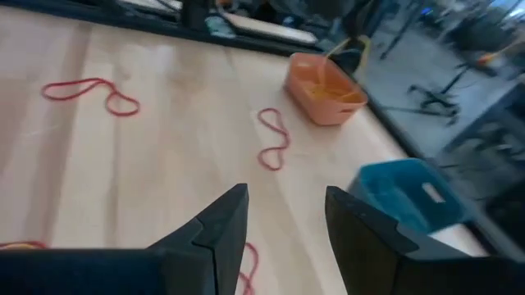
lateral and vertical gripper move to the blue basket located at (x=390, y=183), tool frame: 17.6 cm right, then 13.1 cm down
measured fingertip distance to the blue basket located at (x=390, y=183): 33.6 cm
